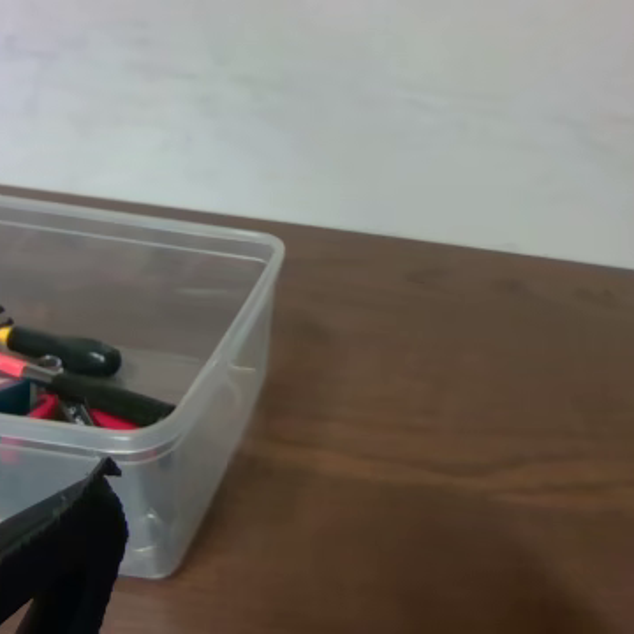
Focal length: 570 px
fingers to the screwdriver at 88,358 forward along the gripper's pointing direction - 25.4 centimetres
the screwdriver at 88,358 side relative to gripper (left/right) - left
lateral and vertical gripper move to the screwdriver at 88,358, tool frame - left by 20.0 centimetres, then down by 11.0 centimetres
